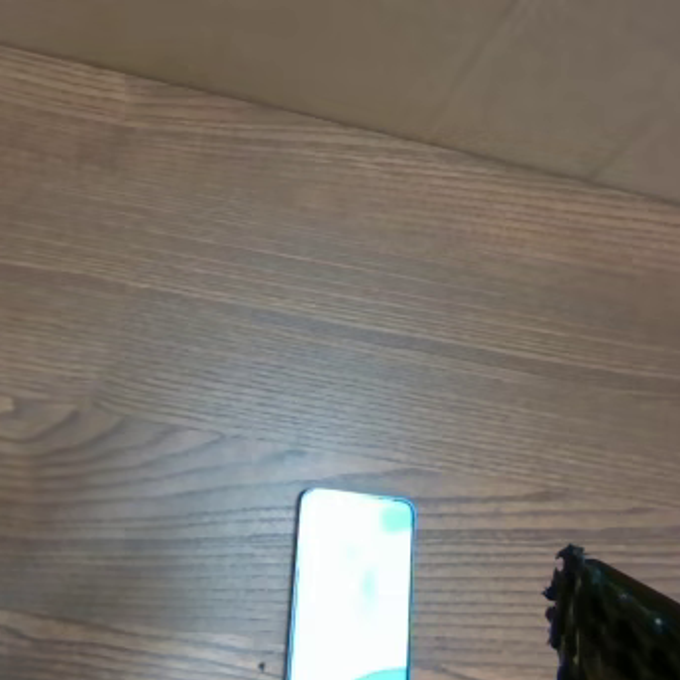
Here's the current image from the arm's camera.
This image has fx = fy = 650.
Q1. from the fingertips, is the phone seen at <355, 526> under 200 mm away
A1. Nope.

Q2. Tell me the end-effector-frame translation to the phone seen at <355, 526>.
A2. Right by 64 mm, down by 201 mm and forward by 246 mm.

